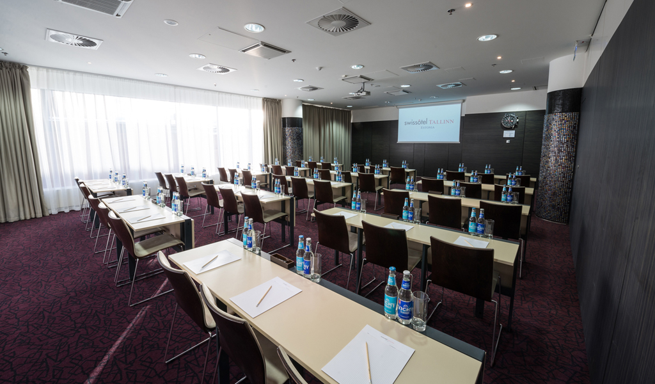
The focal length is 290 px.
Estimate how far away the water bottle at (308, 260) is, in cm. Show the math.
Endpoints: (308, 237), (308, 278)
Physical size ≈ 26.2 cm
Size in the image = 278 - 237 = 41 px
Depth = focal length · physical size / size in the image = 290 · 26.2 / 41 = 185.3 cm
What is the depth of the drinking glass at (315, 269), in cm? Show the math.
Endpoints: (316, 253), (315, 282)
Physical size ≈ 18.5 cm
Size in the image = √((316 - 315)² + (282 - 253)²) = 29 px
Depth = focal length · physical size / size in the image = 290 · 18.5 / 29 = 185.0 cm
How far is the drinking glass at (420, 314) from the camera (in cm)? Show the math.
Endpoints: (420, 291), (420, 332)
Physical size ≈ 19.2 cm
Size in the image = 332 - 291 = 41 px
Depth = focal length · physical size / size in the image = 290 · 19.2 / 41 = 135.8 cm
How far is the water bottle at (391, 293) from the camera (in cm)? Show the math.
Endpoints: (391, 266), (390, 319)
Physical size ≈ 25.8 cm
Size in the image = √((391 - 390)² + (319 - 266)²) = 53 px
Depth = focal length · physical size / size in the image = 290 · 25.8 / 53 = 141.2 cm
